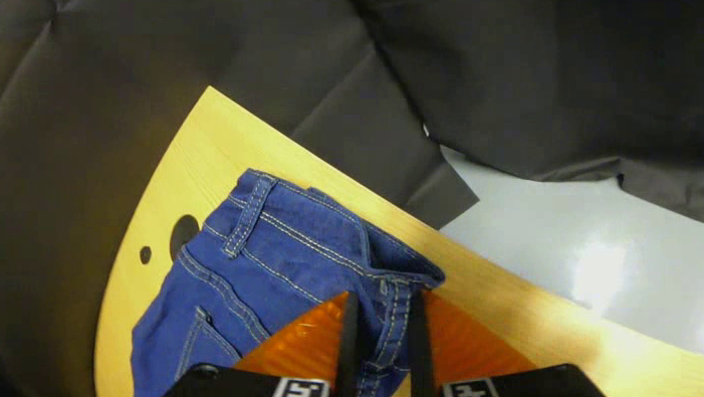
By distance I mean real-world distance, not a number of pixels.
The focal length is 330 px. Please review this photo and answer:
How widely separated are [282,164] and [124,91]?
7.69 inches

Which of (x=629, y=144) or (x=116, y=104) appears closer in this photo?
(x=116, y=104)

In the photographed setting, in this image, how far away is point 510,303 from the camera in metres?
0.128

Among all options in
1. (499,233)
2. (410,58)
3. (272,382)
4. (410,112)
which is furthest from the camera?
(499,233)

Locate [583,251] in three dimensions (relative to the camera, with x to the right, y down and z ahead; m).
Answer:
(0.592, 0.178, 0.668)

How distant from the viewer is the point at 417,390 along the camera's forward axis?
7.4 cm

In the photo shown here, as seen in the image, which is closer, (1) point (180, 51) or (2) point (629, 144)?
(1) point (180, 51)

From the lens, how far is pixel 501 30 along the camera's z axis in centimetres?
32.2

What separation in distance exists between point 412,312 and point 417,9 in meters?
0.390

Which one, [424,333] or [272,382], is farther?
[424,333]

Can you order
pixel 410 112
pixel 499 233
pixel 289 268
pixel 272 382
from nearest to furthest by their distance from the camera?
pixel 272 382 → pixel 289 268 → pixel 410 112 → pixel 499 233

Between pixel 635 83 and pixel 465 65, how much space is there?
254mm

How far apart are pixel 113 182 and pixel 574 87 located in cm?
61.4

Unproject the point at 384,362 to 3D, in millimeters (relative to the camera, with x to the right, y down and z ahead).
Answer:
(12, 80, 122)

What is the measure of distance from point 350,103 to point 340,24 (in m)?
0.146

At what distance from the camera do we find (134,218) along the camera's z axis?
32.7 cm

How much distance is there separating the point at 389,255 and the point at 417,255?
1.4 centimetres

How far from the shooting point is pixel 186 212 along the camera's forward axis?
26.9 centimetres

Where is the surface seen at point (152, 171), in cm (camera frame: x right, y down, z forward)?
(-23.6, -2.8, 32.5)

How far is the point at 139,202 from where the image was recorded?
33.0cm

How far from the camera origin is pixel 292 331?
108mm

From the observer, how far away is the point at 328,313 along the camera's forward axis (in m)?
0.123

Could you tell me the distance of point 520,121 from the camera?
488 mm
